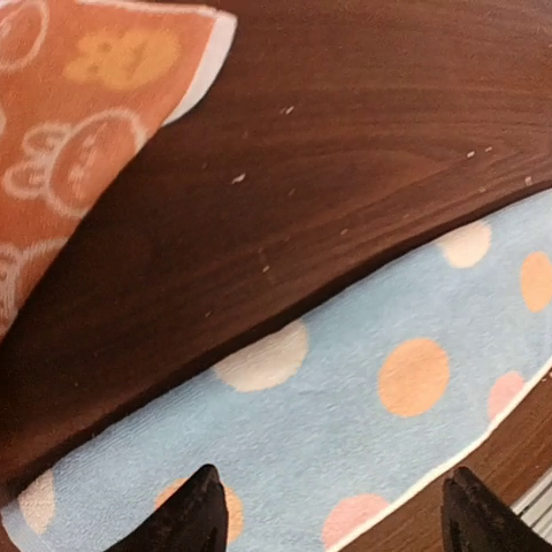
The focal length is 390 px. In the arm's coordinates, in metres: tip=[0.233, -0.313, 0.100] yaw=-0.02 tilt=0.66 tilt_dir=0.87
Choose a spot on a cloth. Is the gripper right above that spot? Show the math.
Cloth: at (332, 419)
Spot straight below the gripper: (253, 414)
Gap right in the picture ≈ 0.041 m
Gap up in the picture ≈ -0.006 m
Picture right, in the arm's axes = (cos(yaw), sin(yaw)) = (cos(-0.02), sin(-0.02)) = (1.000, -0.020)
Picture up, in the arm's axes = (-sin(yaw), cos(yaw)) = (0.020, 1.000)
Move = gap right × picture right + gap up × picture up = 0.041 × (1.000, -0.020) + (-0.006) × (0.020, 1.000) = (0.041, -0.007) m
Goal = tip + move = (0.233, -0.313) + (0.041, -0.007) = (0.274, -0.320) m
Distance to move = √(0.041² + (-0.007)²) = 0.042 m
Lined up (within 0.02 m)? 0.042 ≥ 0.02, so no
